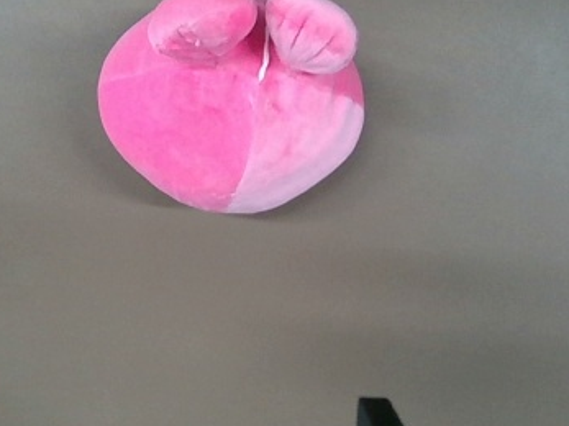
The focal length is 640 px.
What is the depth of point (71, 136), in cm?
52.1
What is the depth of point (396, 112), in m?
0.516
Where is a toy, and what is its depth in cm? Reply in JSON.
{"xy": [232, 97], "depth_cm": 37.5}
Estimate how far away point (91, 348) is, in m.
0.545
